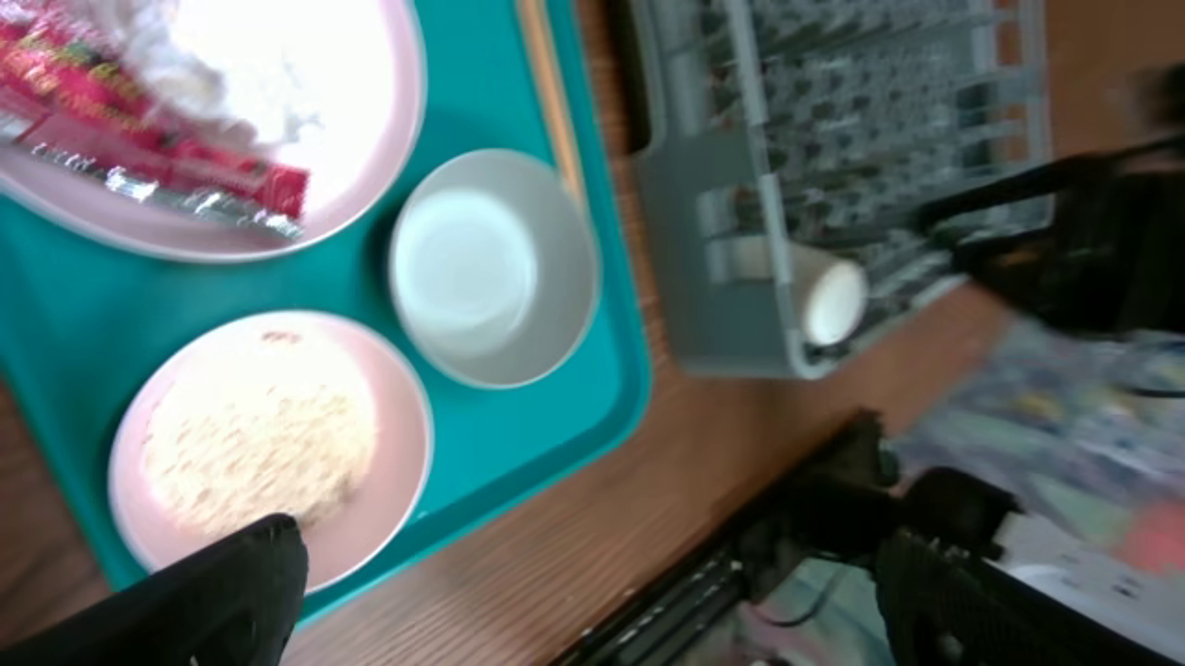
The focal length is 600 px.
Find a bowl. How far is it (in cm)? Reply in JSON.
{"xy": [495, 252], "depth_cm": 35.1}
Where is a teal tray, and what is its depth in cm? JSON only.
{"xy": [104, 308], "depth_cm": 24.7}
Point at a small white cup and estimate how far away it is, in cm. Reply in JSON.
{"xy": [828, 285], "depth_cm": 38.8}
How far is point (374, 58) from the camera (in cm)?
30.1
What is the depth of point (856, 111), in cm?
54.5
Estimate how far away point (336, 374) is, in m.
0.284
